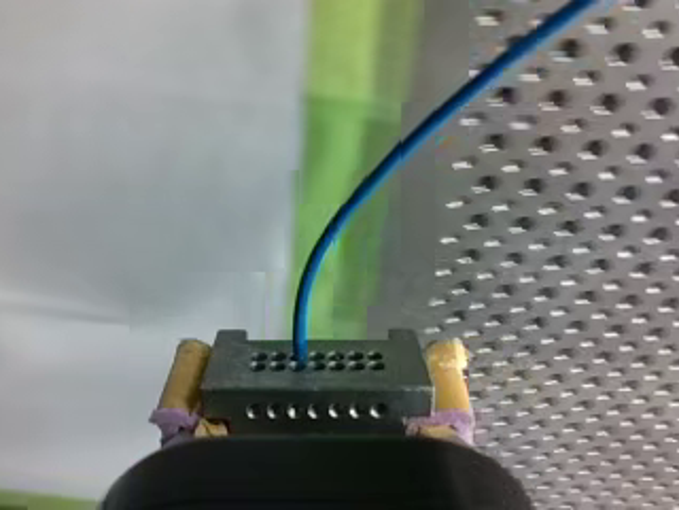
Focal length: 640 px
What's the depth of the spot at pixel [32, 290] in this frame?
around 34.9 cm
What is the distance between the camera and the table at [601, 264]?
around 30.9 cm
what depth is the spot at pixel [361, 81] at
around 25.5 cm
